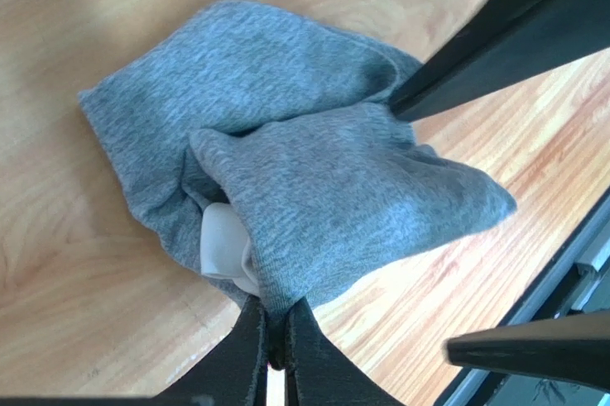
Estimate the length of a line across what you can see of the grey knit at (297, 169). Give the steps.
Physical span ≈ 7.9 cm
Endpoints: (193, 17), (368, 272)
Apparent span = √((368 - 193)² + (272 - 17)²) = 309 px
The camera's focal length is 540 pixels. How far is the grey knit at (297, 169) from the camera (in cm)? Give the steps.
Distance = focal length × physical span / apparent span = 540 × 7.9 / 309 = 13.8 cm
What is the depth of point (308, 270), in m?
0.128
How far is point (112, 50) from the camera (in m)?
0.133
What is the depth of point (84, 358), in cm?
14.5
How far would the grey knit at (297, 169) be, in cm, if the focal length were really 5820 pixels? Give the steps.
Distance = focal length × physical span / apparent span = 5820 × 7.9 / 309 = 148.8 cm
